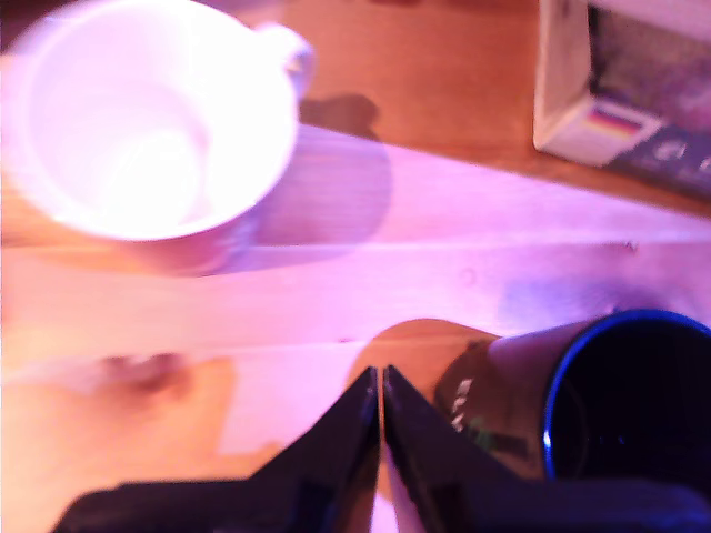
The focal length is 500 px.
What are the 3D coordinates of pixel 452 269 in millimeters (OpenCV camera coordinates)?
(43, -4, 258)

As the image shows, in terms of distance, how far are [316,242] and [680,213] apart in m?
0.213

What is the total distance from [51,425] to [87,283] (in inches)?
2.39

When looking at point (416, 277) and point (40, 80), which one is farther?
point (416, 277)

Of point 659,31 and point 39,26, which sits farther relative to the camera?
point 39,26

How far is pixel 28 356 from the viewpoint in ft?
0.696

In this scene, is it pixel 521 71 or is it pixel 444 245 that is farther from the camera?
pixel 521 71

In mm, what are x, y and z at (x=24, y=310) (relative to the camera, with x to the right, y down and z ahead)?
(-147, 14, 216)

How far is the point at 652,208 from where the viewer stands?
0.954ft

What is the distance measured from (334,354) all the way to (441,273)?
2.70 inches

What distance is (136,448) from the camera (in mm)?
212

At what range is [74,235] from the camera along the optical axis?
227mm

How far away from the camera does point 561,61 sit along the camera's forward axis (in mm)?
260

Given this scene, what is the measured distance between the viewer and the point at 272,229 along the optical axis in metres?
0.245

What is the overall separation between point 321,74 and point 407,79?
0.047 metres

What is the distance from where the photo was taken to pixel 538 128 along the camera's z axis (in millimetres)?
277

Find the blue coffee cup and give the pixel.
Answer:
(622, 405)

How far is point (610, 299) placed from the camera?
27.1 cm
